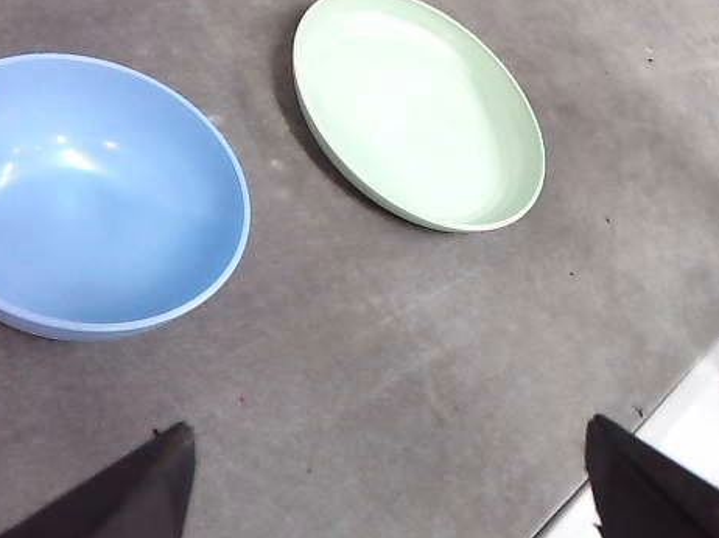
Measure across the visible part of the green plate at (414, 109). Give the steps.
Actual span ≈ 19.9 cm
Edges: (310, 6), (521, 216)
Span in pixels = sqrt((521 - 310)^2 + (216 - 6)^2) = 298 px
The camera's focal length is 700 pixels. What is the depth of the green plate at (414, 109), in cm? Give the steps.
Depth = focal length * actual span / span in pixels = 700 * 19.9 / 298 = 46.7 cm
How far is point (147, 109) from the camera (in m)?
0.35
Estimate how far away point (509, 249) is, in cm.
49.6
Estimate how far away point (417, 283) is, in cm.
43.8
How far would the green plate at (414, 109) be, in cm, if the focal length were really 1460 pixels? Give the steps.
Depth = focal length * actual span / span in pixels = 1460 * 19.9 / 298 = 97.5 cm
